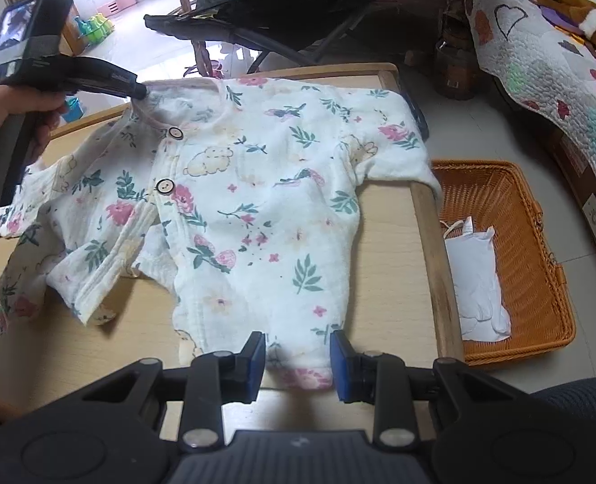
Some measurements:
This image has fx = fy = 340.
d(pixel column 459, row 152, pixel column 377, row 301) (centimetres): 84.8
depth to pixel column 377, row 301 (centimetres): 19.8
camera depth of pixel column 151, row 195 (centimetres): 25.4
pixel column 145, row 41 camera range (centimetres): 183.4
